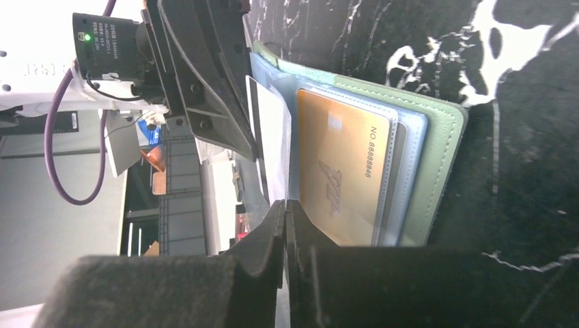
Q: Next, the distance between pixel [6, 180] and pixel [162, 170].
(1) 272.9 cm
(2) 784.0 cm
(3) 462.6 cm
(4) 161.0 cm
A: (4)
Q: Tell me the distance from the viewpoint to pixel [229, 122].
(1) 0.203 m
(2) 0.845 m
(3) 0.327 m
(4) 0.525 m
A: (1)
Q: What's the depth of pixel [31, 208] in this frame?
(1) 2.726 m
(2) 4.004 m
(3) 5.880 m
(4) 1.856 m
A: (1)
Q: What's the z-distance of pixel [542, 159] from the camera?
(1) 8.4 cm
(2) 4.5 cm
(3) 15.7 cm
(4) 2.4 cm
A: (1)
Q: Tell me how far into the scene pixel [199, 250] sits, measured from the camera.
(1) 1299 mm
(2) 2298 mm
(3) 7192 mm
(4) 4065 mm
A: (2)
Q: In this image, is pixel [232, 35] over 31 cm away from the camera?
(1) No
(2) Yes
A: (1)
